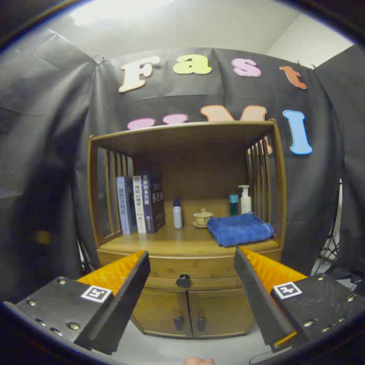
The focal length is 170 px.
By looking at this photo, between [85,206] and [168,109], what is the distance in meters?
0.705

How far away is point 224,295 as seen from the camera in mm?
361

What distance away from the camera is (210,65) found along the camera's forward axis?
748 millimetres

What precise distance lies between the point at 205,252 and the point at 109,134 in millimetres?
468

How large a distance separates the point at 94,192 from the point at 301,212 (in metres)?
0.959

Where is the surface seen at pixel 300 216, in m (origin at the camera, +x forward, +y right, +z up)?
(0.715, 0.636, -0.204)

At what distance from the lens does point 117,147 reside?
0.561 metres

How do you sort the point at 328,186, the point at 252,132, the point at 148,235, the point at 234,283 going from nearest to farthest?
the point at 234,283
the point at 252,132
the point at 148,235
the point at 328,186

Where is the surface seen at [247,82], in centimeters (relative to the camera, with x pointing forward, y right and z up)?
(73.5, 36.3, 67.3)

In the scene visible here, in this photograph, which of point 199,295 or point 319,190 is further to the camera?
point 319,190

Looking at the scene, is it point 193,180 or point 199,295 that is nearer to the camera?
point 199,295

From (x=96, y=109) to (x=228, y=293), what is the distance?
1131 mm

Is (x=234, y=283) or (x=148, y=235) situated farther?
(x=148, y=235)

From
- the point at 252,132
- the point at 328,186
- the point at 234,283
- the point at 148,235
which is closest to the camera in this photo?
the point at 234,283

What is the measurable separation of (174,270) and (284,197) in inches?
14.25

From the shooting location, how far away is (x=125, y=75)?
0.799 m

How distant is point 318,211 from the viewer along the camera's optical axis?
27.68 inches

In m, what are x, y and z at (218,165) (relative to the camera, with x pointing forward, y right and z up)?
(0.733, 0.160, 0.092)

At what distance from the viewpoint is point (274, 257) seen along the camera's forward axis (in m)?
0.345

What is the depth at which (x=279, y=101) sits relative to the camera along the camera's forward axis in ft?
2.370

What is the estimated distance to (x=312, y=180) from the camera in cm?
70.7

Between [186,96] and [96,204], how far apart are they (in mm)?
725

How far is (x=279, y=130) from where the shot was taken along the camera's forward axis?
0.728m
